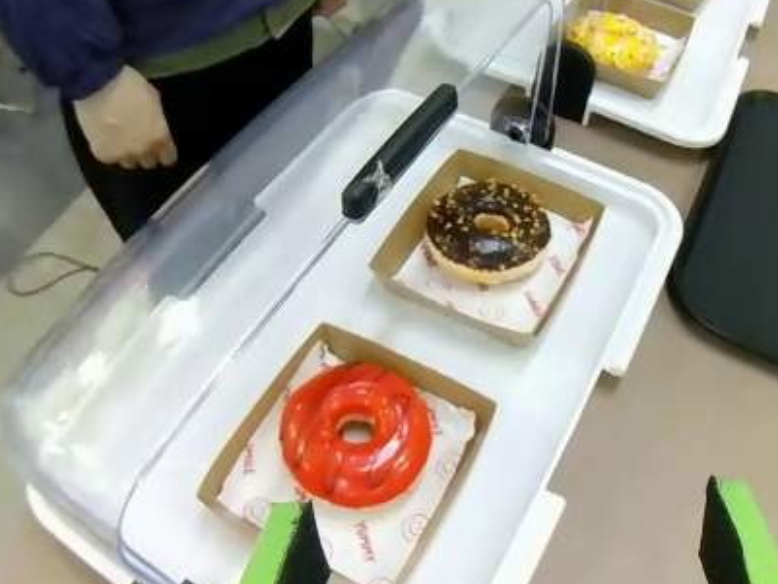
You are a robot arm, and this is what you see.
Prompt: If the frame were rotated by two half-turns, where would the red-glazed donut at pixel x=338, y=470 sit relative to the chocolate donut at pixel x=489, y=231, left or right?
[A] right
[B] left
Response: [B] left

Prompt: To get rid of the part of the white display tray at pixel x=687, y=115 with a single half-width crop, which side should I cut away, left or right?
[A] right
[B] left
Response: [A] right

Prompt: If the photo is rotated 180 degrees, on which side of the chocolate donut at pixel x=489, y=231 does the red-glazed donut at pixel x=338, y=470 appear, right or left?
[A] right
[B] left
Response: [A] right

Prompt: Using top-left origin pixel coordinates, which of the red-glazed donut at pixel x=338, y=470 or the chocolate donut at pixel x=489, y=231 has the maximum vertical coordinate?
[A] the chocolate donut
[B] the red-glazed donut
Response: [B] the red-glazed donut

